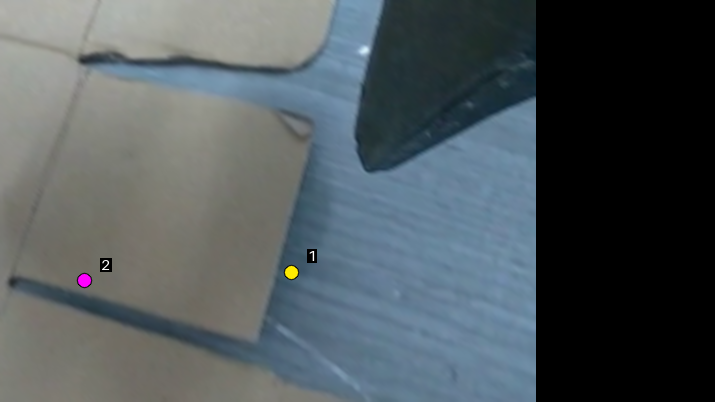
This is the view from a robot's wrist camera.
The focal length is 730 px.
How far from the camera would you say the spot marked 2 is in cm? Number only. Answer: 16.1
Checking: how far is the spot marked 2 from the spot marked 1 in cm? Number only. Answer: 4.7
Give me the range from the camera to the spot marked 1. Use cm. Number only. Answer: 16.6
